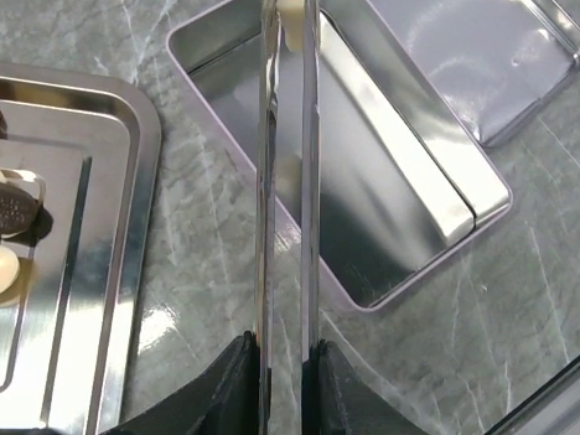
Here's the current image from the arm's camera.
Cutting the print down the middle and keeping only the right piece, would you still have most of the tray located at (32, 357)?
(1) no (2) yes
1
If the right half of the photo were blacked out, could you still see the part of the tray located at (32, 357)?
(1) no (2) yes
2
